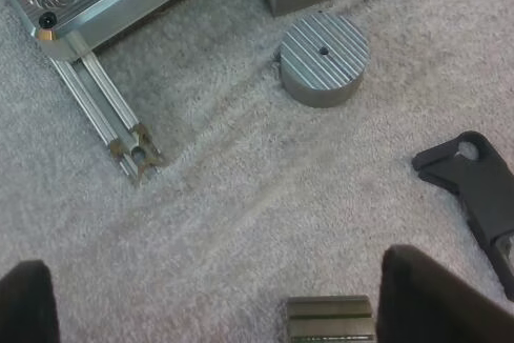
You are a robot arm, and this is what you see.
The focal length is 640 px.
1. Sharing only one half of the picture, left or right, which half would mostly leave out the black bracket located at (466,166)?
Left
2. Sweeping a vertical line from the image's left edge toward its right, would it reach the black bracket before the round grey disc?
No
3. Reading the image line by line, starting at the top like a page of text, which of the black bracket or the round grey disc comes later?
The black bracket
